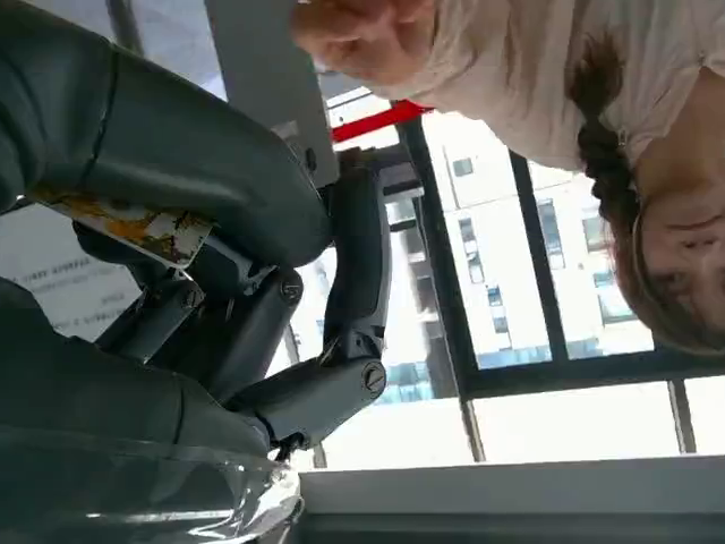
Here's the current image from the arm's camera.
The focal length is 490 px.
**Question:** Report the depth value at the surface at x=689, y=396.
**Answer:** 10.1 ft

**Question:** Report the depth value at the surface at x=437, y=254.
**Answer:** 11.1 ft

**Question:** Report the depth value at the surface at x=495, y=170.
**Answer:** 10.7 ft

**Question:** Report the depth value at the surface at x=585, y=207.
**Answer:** 10.4 ft

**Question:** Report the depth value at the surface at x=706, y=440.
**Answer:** 10.0 ft

